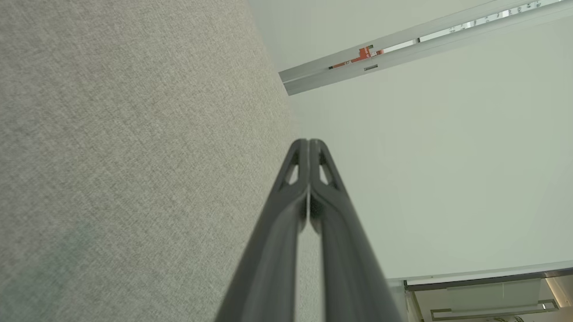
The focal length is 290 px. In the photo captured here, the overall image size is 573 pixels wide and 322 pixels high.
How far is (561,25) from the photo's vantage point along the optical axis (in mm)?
548

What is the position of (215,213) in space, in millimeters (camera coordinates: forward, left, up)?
(224, 54, -40)

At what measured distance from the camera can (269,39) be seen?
0.709m

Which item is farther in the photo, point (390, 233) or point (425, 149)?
point (390, 233)

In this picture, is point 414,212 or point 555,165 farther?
point 414,212

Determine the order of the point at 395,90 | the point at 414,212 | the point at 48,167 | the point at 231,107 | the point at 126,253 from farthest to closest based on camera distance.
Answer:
1. the point at 414,212
2. the point at 395,90
3. the point at 231,107
4. the point at 126,253
5. the point at 48,167

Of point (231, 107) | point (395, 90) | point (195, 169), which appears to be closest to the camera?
point (195, 169)

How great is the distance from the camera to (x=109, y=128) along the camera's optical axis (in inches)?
6.25

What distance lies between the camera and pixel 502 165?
0.787 m

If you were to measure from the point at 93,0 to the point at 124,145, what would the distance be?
88mm

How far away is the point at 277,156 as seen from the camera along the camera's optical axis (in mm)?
336

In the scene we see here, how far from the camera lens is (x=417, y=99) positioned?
724 mm

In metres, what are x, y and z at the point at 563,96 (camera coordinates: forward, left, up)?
(0.636, -0.691, 0.159)

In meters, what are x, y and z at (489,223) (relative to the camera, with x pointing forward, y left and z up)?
(0.927, -0.681, -0.210)

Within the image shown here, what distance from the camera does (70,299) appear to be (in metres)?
0.135

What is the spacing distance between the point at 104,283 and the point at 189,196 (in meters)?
0.070

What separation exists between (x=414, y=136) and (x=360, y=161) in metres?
0.177

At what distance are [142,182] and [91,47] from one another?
8.2 centimetres

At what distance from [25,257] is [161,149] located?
0.086 metres

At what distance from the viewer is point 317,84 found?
2.494ft

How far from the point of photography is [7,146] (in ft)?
0.390

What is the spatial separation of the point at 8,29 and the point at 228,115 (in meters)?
0.157

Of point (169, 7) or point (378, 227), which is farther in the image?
point (378, 227)
